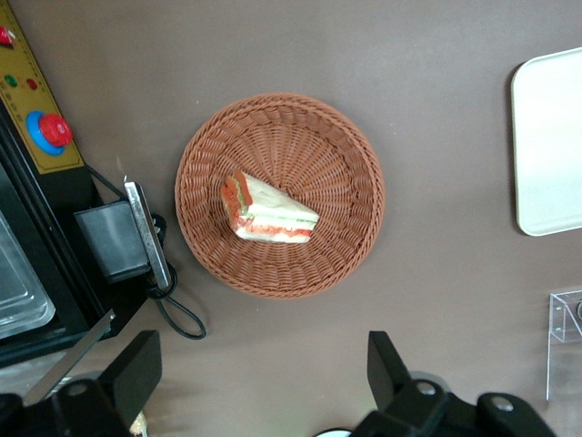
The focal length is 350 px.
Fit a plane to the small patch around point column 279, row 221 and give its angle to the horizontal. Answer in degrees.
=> 46
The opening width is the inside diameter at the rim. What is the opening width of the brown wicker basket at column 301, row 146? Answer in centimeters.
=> 27.5
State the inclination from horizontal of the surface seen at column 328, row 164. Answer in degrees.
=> 6
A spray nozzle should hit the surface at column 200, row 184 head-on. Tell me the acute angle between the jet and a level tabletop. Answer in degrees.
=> 30
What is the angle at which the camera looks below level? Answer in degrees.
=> 76
